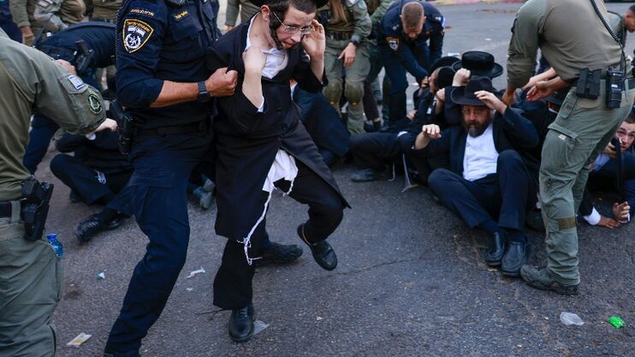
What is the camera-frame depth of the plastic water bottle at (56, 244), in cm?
264.8
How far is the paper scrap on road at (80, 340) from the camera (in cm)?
333.0
